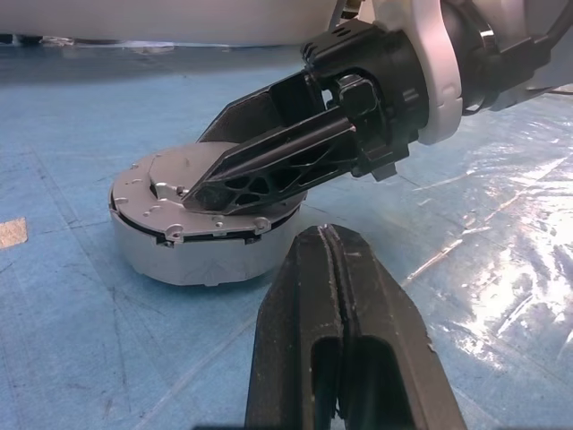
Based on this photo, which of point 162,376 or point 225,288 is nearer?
point 162,376

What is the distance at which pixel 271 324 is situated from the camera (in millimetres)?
65

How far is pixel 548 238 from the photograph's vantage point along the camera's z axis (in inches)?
9.26

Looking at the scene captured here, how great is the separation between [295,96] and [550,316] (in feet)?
0.561

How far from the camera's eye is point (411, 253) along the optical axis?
0.692 feet

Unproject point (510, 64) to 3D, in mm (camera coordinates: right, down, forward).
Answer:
(84, -57, 130)

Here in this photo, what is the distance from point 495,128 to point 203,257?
0.419 m

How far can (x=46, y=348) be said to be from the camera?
13.0cm

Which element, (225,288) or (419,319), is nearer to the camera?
(419,319)

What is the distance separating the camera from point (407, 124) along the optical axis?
0.141 m

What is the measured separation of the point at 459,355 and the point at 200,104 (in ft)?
1.160

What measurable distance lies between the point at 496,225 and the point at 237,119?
7.46 inches

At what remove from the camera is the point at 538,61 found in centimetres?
13.2

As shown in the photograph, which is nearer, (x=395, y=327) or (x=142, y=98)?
(x=395, y=327)

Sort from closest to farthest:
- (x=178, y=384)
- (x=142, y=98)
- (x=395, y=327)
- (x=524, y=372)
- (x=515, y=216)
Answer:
(x=395, y=327) < (x=178, y=384) < (x=524, y=372) < (x=515, y=216) < (x=142, y=98)

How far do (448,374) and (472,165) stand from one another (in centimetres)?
23.6

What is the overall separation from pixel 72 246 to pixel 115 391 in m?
0.089

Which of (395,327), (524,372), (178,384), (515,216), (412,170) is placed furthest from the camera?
(412,170)

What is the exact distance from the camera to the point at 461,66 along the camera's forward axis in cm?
13.2

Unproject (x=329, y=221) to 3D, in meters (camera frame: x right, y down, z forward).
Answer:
(0.028, 0.003, 0.230)

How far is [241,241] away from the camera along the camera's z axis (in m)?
0.143

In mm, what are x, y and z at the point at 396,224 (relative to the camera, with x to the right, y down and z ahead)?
(73, 5, 235)

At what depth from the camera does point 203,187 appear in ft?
0.449
